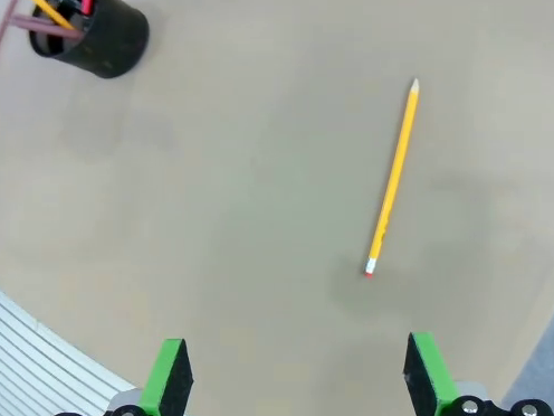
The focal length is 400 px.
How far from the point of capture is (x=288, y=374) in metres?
0.377

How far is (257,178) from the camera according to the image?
0.370 m

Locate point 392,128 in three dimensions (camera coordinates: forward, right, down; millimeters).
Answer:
(345, 102, -72)

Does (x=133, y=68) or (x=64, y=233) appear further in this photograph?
(x=64, y=233)

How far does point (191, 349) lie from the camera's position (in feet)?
1.294

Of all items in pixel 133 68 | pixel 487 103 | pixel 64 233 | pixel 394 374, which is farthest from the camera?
pixel 64 233

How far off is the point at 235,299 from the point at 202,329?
49 millimetres

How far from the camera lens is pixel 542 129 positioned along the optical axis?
0.318 m

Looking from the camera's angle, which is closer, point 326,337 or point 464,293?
point 464,293

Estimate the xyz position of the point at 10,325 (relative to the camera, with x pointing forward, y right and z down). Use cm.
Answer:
(61.1, -49.2, 20.8)

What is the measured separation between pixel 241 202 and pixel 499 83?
26.7 centimetres

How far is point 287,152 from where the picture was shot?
364mm

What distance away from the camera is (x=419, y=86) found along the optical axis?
1.111 feet

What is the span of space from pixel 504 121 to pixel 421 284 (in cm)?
17.0

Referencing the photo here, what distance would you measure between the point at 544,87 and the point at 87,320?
0.538 meters

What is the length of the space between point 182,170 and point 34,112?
21.5 centimetres

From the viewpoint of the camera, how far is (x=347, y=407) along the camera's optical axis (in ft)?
1.207

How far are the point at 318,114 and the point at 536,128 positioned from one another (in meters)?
0.207

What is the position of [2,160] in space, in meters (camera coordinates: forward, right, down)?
(0.428, -0.345, -0.064)

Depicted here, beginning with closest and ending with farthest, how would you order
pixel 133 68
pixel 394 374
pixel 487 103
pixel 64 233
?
pixel 487 103
pixel 394 374
pixel 133 68
pixel 64 233

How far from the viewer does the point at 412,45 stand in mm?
337

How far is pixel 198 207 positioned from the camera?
1.255 ft

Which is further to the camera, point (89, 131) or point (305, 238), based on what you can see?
point (89, 131)
